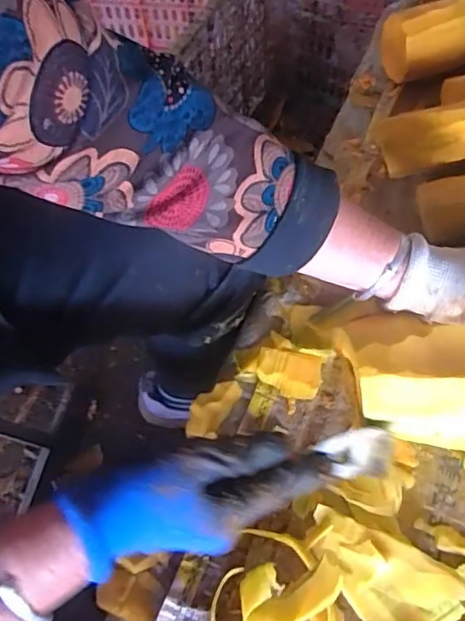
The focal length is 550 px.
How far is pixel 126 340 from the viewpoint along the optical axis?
857 mm

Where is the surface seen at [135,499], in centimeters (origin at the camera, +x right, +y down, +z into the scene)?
(-5.5, 11.1, 34.0)

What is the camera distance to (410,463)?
18.07 inches

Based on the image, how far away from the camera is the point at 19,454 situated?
807 mm

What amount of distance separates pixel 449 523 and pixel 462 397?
0.454ft

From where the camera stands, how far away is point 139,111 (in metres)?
0.295

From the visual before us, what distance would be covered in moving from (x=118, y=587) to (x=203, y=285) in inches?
9.33

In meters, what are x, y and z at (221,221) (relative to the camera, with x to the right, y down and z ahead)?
(-0.005, -0.057, 0.347)

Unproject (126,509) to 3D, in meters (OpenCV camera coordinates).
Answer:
(-0.060, 0.115, 0.339)

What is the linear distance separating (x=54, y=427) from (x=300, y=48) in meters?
0.735

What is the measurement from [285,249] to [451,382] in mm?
146

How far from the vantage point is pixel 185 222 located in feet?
1.138

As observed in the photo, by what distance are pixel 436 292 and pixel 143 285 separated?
21.8 centimetres

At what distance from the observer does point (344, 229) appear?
1.196 ft

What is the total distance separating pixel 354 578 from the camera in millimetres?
423

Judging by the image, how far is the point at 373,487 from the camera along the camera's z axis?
44.5cm

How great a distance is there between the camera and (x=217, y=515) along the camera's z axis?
1.128ft
